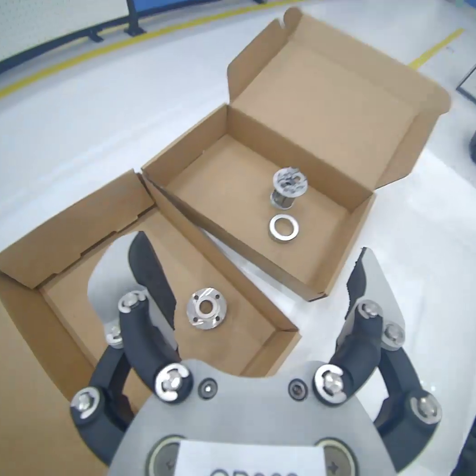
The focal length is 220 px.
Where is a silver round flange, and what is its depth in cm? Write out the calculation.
Location: (207, 308)
Edge pixels: (187, 317), (225, 300)
Apparent size = sqrt((225 - 187)^2 + (317 - 300)^2) = 42 px
True size: about 5.8 cm
Depth = focal length * true size / apparent size = 220 * 5.8 / 42 = 30.4 cm
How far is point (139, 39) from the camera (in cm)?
121.1
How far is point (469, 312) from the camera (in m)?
0.361
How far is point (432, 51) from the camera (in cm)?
184.7
